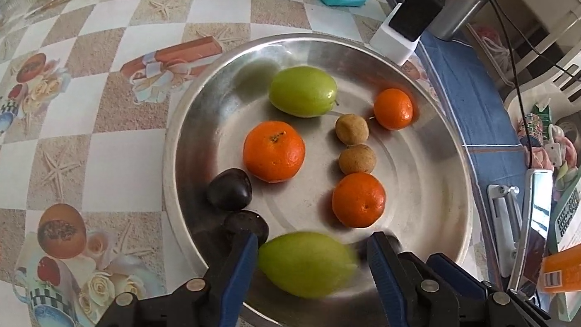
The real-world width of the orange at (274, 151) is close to 4 cm.
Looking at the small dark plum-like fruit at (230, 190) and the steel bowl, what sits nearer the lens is the small dark plum-like fruit.
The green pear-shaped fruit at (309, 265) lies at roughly 13 cm from the camera.
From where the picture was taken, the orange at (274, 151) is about 15 cm away.
